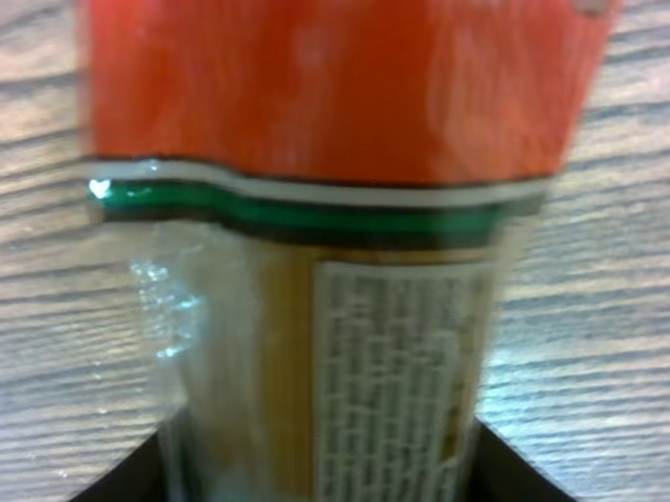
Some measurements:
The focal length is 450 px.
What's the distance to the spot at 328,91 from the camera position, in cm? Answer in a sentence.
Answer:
The depth is 8.2cm.
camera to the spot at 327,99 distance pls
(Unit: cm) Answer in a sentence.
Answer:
The spot at 327,99 sits about 8.2cm away.
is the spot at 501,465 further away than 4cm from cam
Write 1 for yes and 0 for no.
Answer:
1
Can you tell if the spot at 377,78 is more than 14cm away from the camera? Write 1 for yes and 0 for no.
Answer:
0
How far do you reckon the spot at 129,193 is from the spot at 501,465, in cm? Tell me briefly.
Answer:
Looks like 8.5cm.
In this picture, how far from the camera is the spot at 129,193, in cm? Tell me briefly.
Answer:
Approximately 9.4cm.
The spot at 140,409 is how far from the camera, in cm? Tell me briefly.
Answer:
Around 11.6cm.
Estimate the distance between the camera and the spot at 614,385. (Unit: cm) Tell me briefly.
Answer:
Close to 10.4cm.
